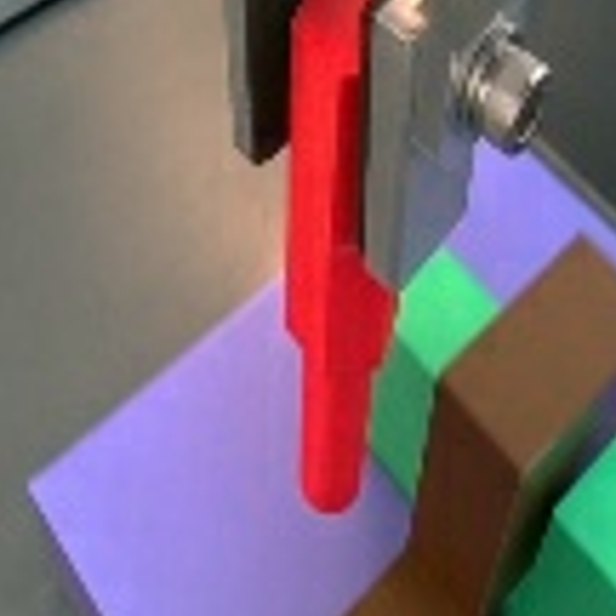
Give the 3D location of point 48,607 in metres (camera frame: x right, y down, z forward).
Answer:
(-0.100, 0.086, 0.337)

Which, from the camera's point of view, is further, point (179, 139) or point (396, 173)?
point (179, 139)

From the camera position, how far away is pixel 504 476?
0.22m

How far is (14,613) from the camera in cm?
33.5

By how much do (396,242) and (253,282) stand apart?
0.28 m

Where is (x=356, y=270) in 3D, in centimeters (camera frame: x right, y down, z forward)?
(0.9, -0.5, 16.9)

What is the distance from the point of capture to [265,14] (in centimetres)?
14.6

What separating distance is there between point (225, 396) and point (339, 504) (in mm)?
99

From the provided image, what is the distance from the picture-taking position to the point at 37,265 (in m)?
0.42

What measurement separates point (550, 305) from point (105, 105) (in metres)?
0.30

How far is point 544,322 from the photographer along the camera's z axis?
239mm

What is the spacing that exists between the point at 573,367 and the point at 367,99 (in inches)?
4.50

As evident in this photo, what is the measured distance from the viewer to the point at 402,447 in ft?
0.97

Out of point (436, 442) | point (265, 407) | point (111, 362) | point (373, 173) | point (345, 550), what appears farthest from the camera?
point (111, 362)

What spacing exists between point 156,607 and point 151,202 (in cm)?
19.6

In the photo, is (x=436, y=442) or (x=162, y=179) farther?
(x=162, y=179)

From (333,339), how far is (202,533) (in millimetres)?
133

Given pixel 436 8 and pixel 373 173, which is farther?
pixel 373 173

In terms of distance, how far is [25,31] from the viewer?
1.640ft

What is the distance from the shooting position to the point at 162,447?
12.22 inches

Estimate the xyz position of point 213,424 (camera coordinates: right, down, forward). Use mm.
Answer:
(-33, 31, 316)

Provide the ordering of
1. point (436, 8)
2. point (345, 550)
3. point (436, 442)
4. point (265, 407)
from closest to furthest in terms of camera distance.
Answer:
point (436, 8), point (436, 442), point (345, 550), point (265, 407)

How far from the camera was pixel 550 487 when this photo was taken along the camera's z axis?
9.47 inches
